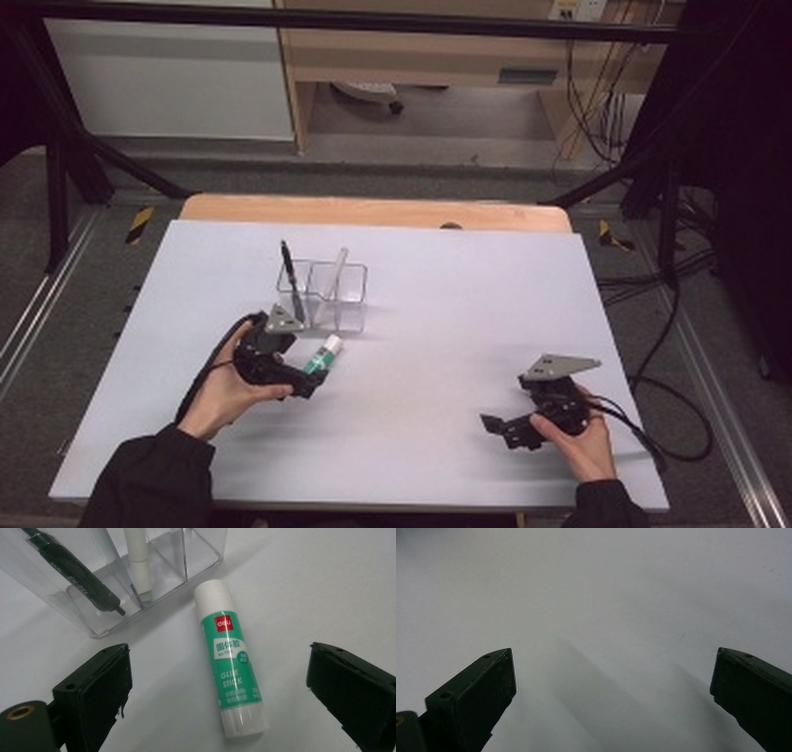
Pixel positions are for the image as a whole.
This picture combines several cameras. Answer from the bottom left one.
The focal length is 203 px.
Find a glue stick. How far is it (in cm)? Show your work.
Pixel: (229, 668)
Endpoints: (212, 579), (247, 734)
Apparent span = sqrt((247 - 212)^2 + (734 - 579)^2) = 159 px
Physical span: about 9.6 cm
Distance from the camera = focal length * physical span / apparent span = 203 * 9.6 / 159 = 12.3 cm
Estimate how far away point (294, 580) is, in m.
0.168
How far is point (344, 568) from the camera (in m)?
0.172
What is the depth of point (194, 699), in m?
0.131
